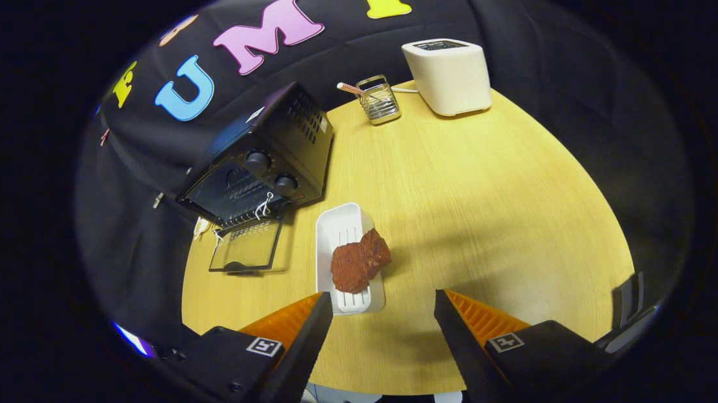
Which is further off, point 410,75 or point 280,221? -> Point 410,75
Let me know the depth of point 310,146. (Unit: centimeters) -> 37.1cm
From this vantage point, how far off is point 361,149 in centimeters? -> 42.5cm
Of point 244,198 and point 523,146, which one is farther from the camera? -> Point 244,198
need distance point 483,76 to point 244,198
(Unit: centimeters) -> 63.5cm
How much distance separates the camera from point 483,76 in centimeters? -> 26.1cm
